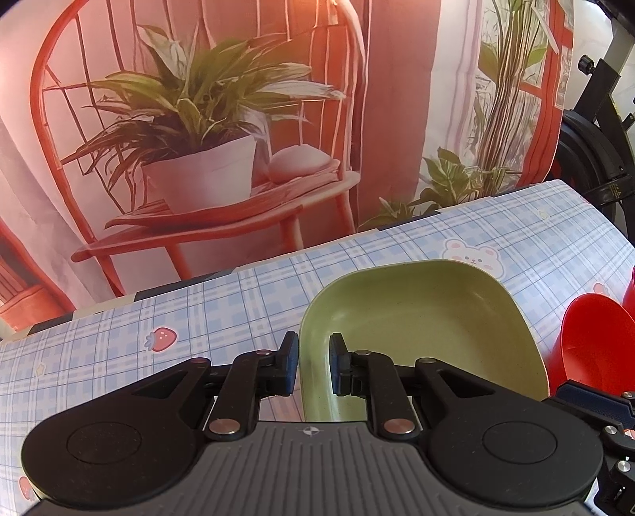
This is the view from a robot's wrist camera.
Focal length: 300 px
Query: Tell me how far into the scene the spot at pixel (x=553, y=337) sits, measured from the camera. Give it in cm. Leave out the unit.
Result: 19.0
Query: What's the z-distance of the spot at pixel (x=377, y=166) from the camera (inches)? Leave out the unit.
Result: 17.0
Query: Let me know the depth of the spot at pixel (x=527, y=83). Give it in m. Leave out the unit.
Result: 0.351
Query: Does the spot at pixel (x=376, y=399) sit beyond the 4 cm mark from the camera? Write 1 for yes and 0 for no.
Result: 1
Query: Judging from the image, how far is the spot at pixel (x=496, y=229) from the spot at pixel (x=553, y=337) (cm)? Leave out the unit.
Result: 14.0
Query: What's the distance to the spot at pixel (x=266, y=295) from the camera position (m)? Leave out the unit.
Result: 0.250
